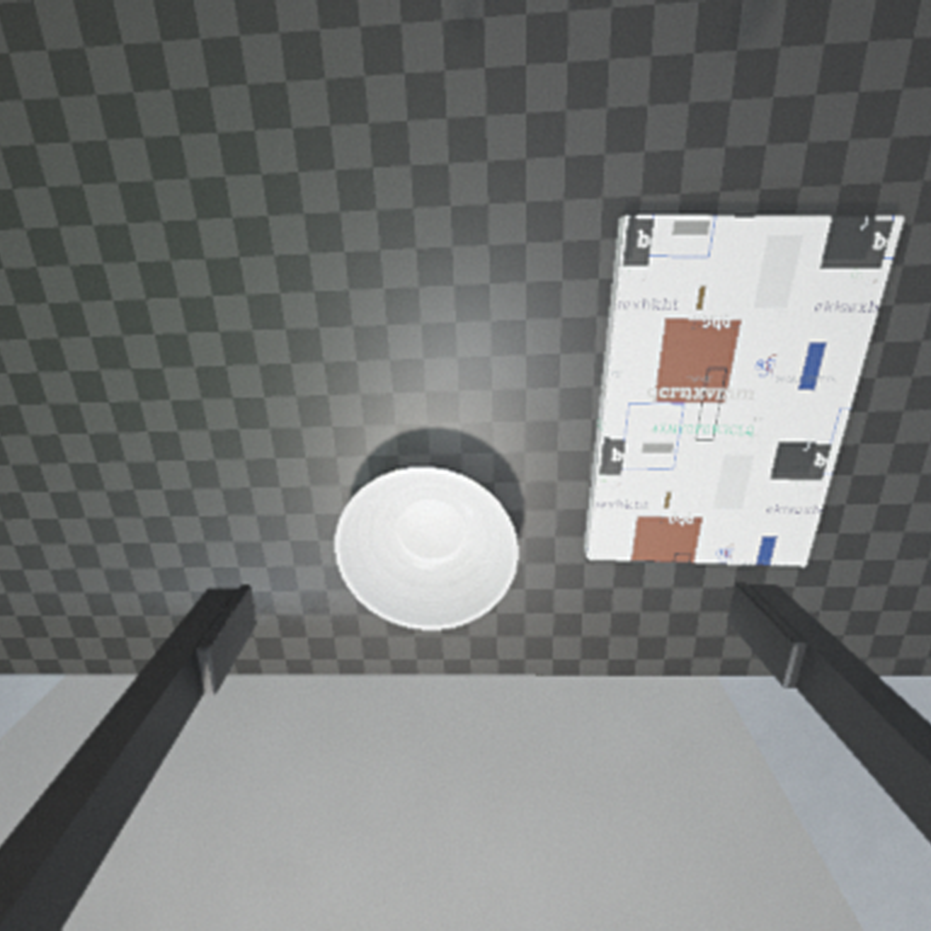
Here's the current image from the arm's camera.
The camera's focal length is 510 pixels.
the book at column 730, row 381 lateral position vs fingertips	right by 18.6 cm
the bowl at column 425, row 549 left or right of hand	left
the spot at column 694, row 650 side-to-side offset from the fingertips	right by 20.7 cm
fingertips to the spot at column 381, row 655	39.9 cm
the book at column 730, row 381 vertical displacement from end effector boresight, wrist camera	up by 0.3 cm
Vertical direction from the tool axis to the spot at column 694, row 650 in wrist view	down
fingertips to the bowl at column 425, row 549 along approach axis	28.6 cm
